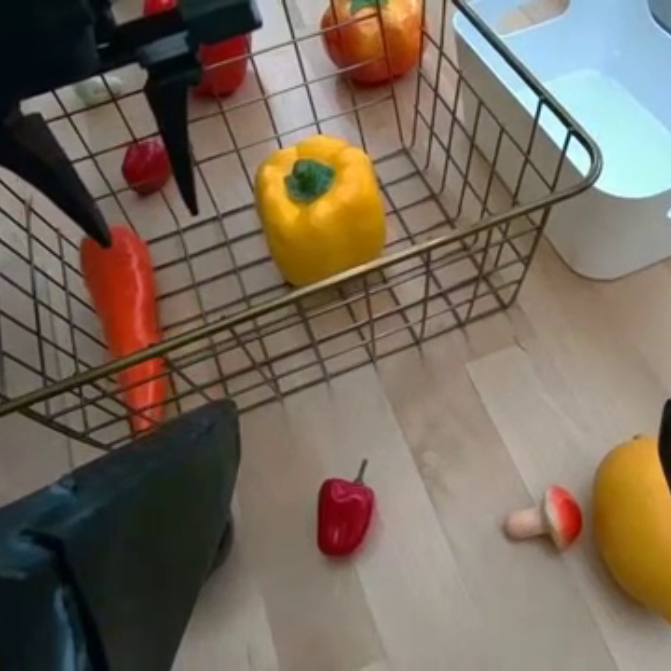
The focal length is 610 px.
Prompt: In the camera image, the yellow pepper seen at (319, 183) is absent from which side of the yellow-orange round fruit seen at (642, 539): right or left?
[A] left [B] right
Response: B

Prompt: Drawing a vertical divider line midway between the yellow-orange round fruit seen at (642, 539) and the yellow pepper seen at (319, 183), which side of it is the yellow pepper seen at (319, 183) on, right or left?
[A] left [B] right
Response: A

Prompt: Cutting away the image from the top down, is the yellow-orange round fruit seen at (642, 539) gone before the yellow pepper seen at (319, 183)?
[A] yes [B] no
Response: B

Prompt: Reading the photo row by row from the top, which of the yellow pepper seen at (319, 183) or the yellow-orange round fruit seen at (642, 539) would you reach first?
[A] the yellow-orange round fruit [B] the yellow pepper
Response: B

